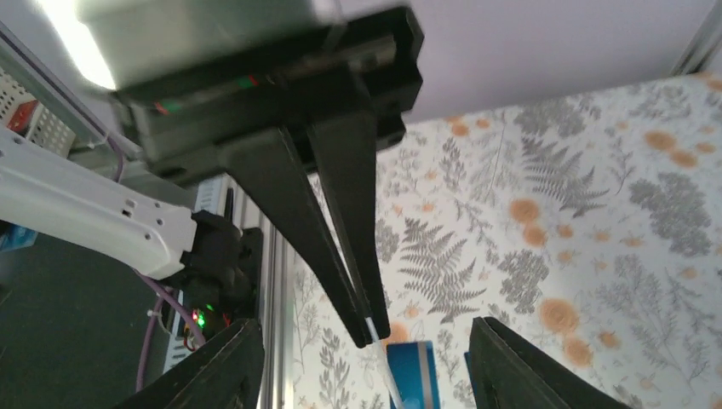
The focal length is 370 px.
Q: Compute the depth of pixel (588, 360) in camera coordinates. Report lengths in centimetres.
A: Roughly 39.1 cm.
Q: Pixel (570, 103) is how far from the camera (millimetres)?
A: Roughly 598 mm.
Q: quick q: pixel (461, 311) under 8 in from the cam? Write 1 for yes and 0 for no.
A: 0
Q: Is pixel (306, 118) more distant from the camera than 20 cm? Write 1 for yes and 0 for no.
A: 0
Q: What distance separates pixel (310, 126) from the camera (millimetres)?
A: Roughly 110 mm.
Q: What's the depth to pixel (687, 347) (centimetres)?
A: Roughly 38.5 cm.
